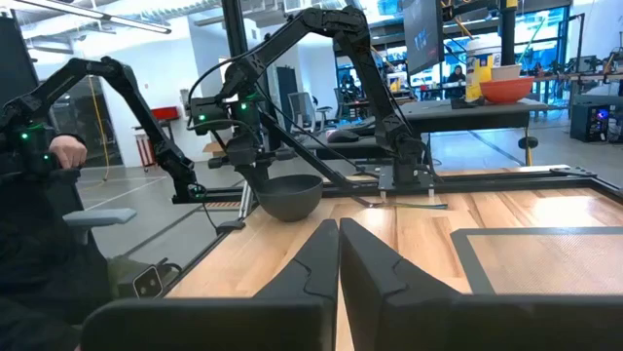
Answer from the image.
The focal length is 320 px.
Query: Does pixel (370, 81) lie beyond 300 mm of the camera? Reply YES or NO.
Result: YES
Query: Does pixel (149, 273) lie beyond 300 mm of the camera? Reply YES or NO.
Result: YES
Query: Does pixel (285, 38) lie beyond 890 mm of the camera? Reply YES or NO.
Result: NO
Query: Does pixel (147, 72) lie beyond 2000 mm of the camera? Reply YES or NO.
Result: YES
